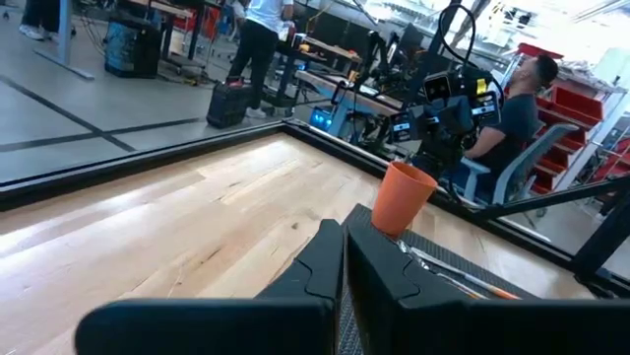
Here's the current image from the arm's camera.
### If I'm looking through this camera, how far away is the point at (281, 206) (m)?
0.47 m.

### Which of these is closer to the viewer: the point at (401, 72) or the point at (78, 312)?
The point at (78, 312).

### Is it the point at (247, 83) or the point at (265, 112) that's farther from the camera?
The point at (265, 112).

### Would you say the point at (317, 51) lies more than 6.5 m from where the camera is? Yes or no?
No.

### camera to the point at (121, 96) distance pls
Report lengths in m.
2.87 m.

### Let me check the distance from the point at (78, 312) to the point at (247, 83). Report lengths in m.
3.31 m.

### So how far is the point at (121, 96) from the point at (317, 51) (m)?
2.08 m.

